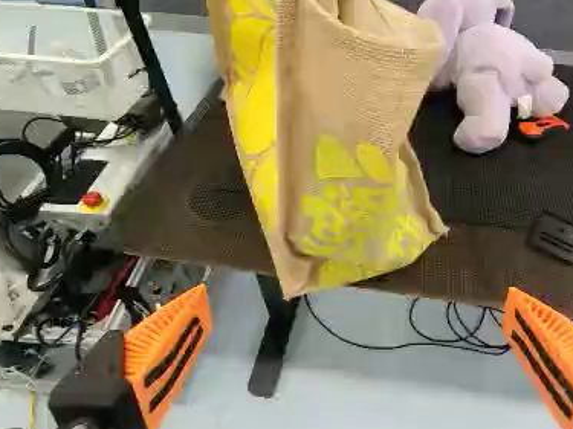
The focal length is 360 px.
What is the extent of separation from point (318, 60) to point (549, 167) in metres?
0.496

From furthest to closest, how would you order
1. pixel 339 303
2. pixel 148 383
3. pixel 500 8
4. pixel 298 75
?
pixel 339 303 → pixel 500 8 → pixel 298 75 → pixel 148 383

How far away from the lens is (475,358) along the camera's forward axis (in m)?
0.924

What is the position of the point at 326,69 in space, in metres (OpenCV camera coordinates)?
(0.023, -0.081, 0.204)

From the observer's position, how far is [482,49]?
1.727ft

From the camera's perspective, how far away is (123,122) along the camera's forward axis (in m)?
0.860

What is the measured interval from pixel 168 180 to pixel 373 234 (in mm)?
360

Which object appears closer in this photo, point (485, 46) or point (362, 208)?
point (362, 208)

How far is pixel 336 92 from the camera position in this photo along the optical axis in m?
0.207

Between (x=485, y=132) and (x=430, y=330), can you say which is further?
(x=430, y=330)

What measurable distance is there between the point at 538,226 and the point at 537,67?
0.802 ft

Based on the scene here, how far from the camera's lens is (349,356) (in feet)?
3.237

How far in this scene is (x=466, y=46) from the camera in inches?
21.58

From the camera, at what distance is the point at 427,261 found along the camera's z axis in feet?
1.405

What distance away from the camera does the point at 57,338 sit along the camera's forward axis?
2.267 ft

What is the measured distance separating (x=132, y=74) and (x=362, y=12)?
59.7 centimetres

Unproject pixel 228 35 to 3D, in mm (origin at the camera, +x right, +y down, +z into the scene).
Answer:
(-77, -249, 539)

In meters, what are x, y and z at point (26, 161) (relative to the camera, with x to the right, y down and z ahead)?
(-0.550, -0.115, 0.907)

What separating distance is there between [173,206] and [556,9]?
851 millimetres

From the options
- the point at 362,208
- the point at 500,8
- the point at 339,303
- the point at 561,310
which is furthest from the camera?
the point at 339,303

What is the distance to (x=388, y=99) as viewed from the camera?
0.191 m

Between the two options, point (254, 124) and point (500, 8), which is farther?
point (500, 8)

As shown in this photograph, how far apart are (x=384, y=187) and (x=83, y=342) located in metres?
0.633
